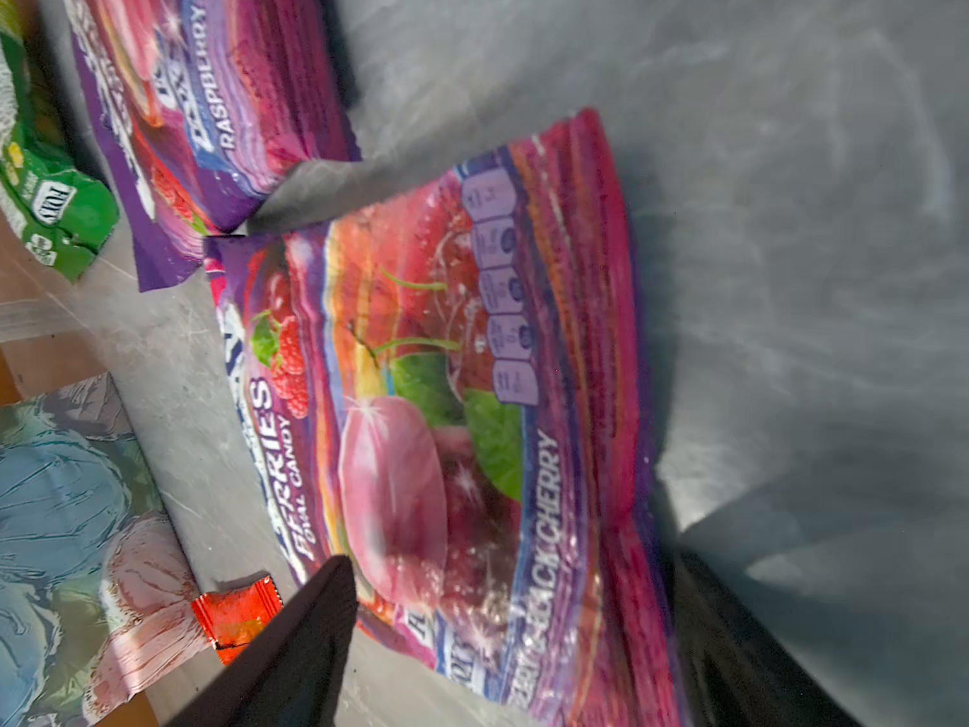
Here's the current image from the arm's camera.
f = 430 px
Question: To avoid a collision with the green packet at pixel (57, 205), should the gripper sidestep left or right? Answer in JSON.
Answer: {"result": "right"}

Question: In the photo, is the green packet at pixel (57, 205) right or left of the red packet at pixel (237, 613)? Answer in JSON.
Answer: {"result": "left"}

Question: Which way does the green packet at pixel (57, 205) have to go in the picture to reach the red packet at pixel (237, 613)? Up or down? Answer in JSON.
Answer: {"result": "down"}

